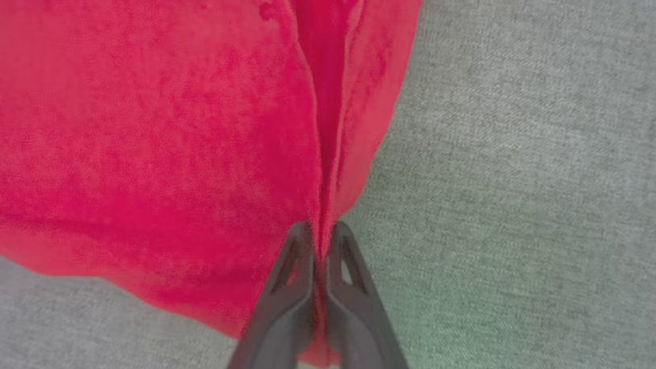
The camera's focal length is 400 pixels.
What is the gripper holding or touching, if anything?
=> The gripper is pinching the edge of a piece of red fabric.
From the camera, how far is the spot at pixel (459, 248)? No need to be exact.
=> 12 cm from the camera.
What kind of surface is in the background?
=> A grey, woven-looking fabric surface
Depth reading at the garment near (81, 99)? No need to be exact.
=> Its depth is about 12 cm.
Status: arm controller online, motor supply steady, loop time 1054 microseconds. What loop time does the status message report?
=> The reported loop time is 1054 microseconds.
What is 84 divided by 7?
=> 12
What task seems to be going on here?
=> The gripper seems to be handling a piece of cloth, perhaps to fold or move it.
